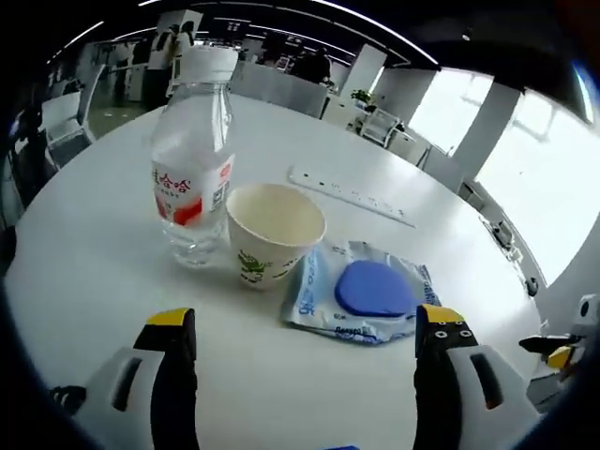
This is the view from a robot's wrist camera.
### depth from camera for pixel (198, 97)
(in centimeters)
7.7 centimeters

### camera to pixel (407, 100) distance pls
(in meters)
3.558 meters

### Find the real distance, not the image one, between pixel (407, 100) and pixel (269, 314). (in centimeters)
511.3 centimeters

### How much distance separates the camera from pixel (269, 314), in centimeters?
16.3 centimeters

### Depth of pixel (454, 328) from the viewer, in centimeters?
6.0 centimeters

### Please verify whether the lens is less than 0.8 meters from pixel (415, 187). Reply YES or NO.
YES

